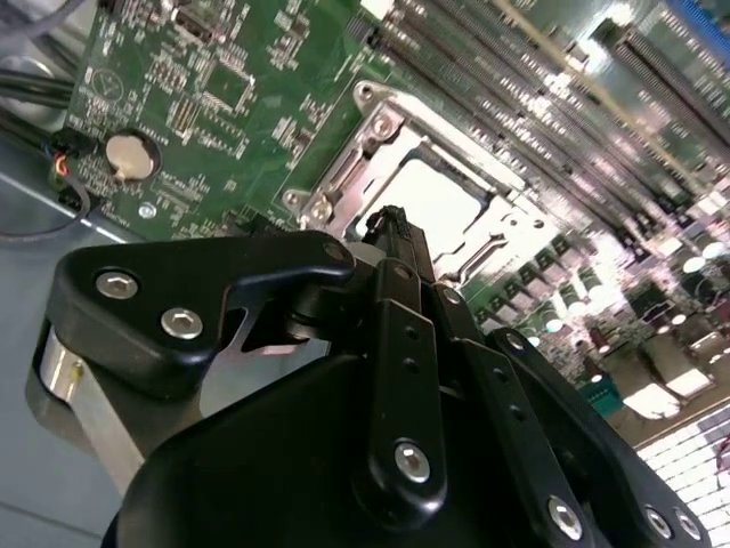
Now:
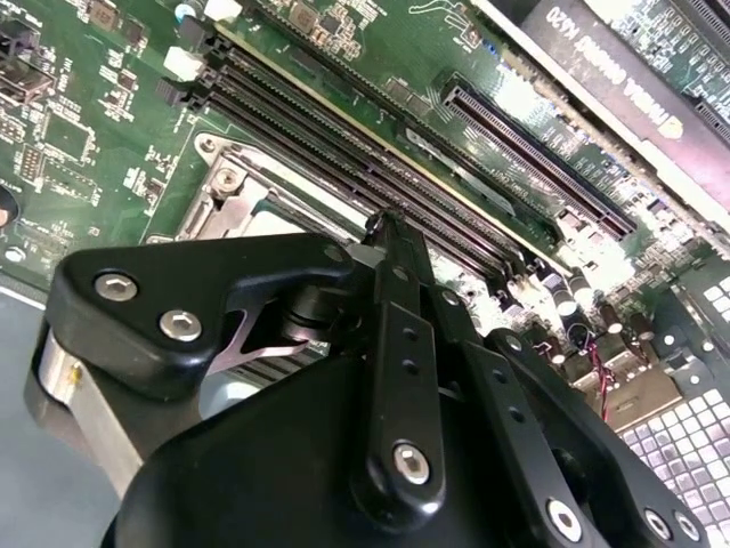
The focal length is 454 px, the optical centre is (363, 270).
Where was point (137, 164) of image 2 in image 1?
[290, 114]
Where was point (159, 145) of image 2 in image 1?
[316, 93]
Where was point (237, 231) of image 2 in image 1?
[382, 181]
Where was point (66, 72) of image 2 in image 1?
[241, 19]
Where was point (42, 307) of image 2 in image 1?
hidden
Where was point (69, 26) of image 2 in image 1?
out of view
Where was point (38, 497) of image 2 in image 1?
hidden
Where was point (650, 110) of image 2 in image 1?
out of view
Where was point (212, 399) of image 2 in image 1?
hidden
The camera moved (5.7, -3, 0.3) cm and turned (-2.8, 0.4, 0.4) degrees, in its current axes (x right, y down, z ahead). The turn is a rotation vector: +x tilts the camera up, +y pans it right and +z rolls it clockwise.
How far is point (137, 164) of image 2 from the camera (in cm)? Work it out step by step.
Match in image 1: (290, 114)
Lens distortion: small
With the camera's turn undone = (290, 114) rotated by (2.8, -0.4, -0.4) degrees = (284, 89)
Shift in x = 284 - 137 = 147 px
Pixels from centre = 284 - 363 = -79 px
Depth = (focal length * move right - pixels from centre * move ahead) / shift = (454 * 5.7 - (-79) * 0.3) / 147 = (2587.8 - (-23.7)) / 147 = 2611.5 / 147 = 17.8 cm
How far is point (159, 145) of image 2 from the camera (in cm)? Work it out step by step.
Match in image 1: (316, 93)
Lens distortion: small
With the camera's turn undone = (316, 93) rotated by (2.8, -0.4, -0.4) degrees = (310, 67)
Shift in x = 310 - 159 = 151 px
Pixels from centre = 310 - 363 = -53 px
Depth = (focal length * move right - pixels from centre * move ahead) / shift = (454 * 5.7 - (-53) * 0.3) / 151 = (2587.8 - (-15.9)) / 151 = 2603.7 / 151 = 17.2 cm
